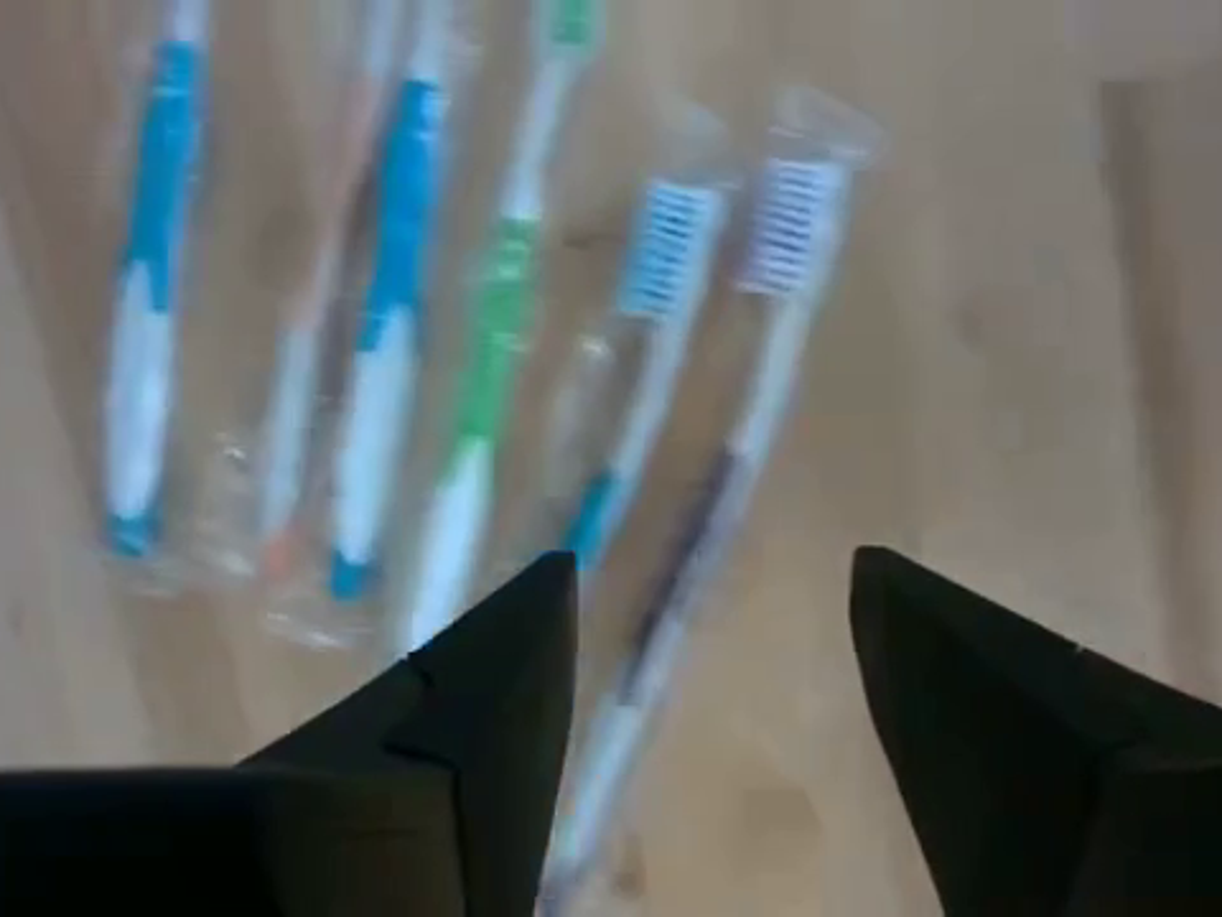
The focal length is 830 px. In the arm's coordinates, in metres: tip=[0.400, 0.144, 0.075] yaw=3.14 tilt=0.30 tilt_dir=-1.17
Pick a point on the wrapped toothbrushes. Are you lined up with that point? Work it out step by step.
Wrapped toothbrushes: at (492, 380)
Going straight down, the gripper lands at: (743, 500)
Offset right in the picture ≈ -0.057 m
Offset up in the picture ≈ 0.028 m
Picture right, in the arm's axes = (cos(yaw), sin(yaw)) = (cos(3.14), sin(3.14)) = (-1.000, 0.002)
Picture up, in the arm's axes = (-sin(yaw), cos(yaw)) = (-0.002, -1.000)
Move = offset right × picture right + offset up × picture up = -0.057 × (-1.000, 0.002) + 0.028 × (-0.002, -1.000) = (0.057, -0.028) m
Goal = tip + move = (0.400, 0.144) + (0.057, -0.028) = (0.457, 0.116) m
Length of the move = √(0.057² + (-0.028)²) = 0.064 m
Lined up (within 0.02 m)? 0.064 ≥ 0.02, so no
